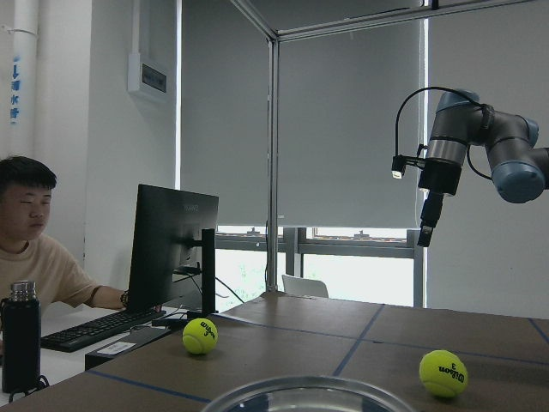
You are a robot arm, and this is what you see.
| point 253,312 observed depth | 111 centimetres. |
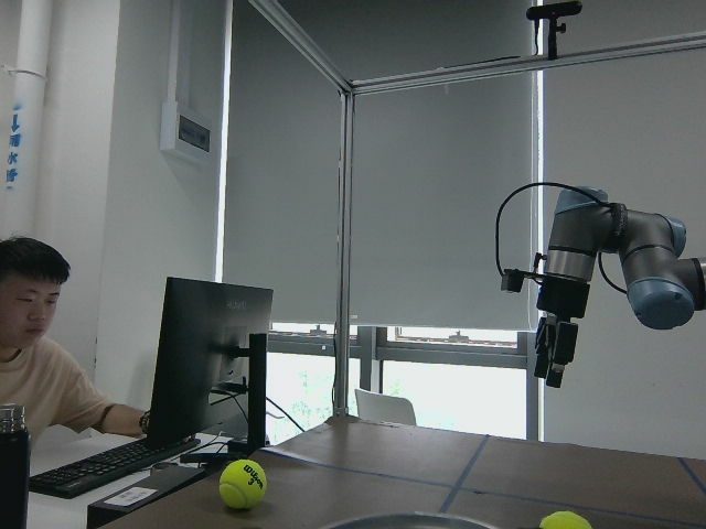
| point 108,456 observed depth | 123 centimetres. |
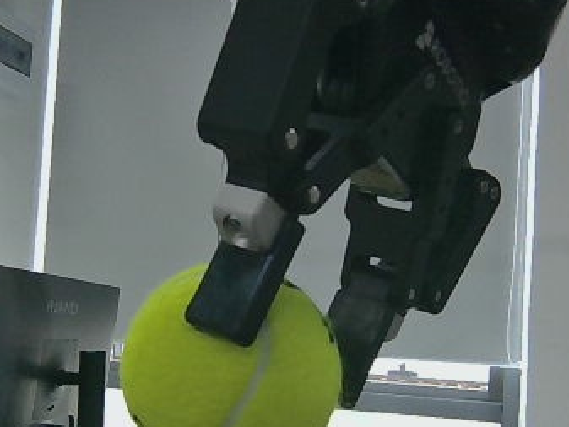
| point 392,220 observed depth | 28 centimetres. |
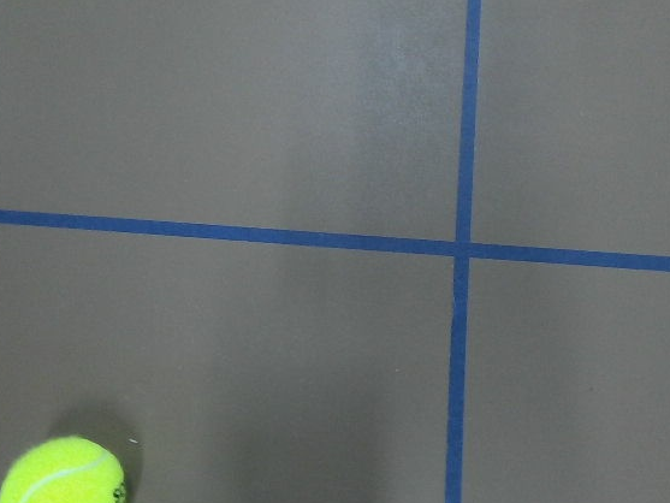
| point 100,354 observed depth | 38 centimetres. |
